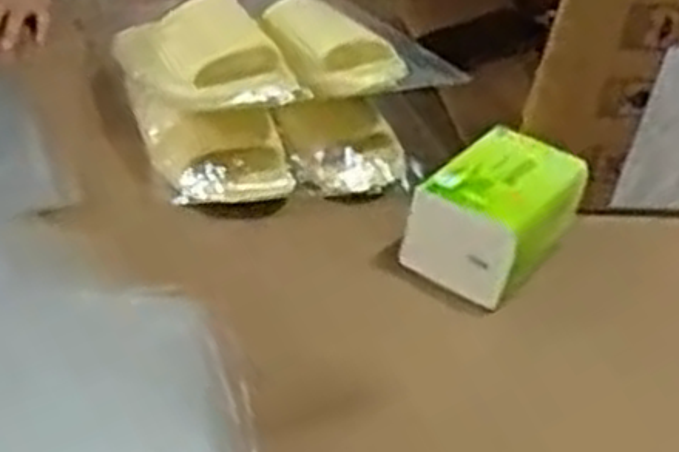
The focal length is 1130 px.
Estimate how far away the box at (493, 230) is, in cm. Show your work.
Endpoints: (530, 136), (451, 293)
True span: about 14.4 cm
Apparent span = sqrt((530 - 451)^2 + (293 - 136)^2) = 176 px
Distance from the camera = focal length * true span / apparent span = 1130 * 14.4 / 176 = 92.5 cm
